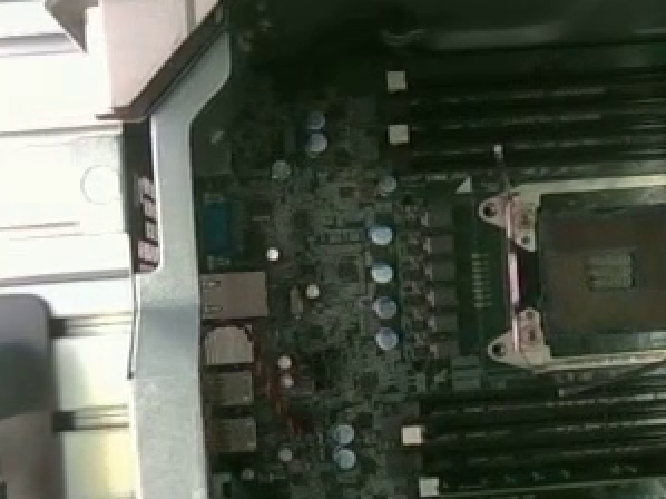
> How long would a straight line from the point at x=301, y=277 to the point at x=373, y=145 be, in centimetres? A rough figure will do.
6 centimetres
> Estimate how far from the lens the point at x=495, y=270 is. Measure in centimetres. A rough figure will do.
35 centimetres
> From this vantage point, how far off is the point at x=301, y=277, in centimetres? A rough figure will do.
35 centimetres
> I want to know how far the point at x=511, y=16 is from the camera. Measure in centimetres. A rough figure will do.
33 centimetres
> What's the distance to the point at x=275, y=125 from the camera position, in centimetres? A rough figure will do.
35 centimetres
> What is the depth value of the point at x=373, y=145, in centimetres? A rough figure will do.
35 centimetres
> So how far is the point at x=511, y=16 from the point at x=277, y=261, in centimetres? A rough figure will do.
13 centimetres
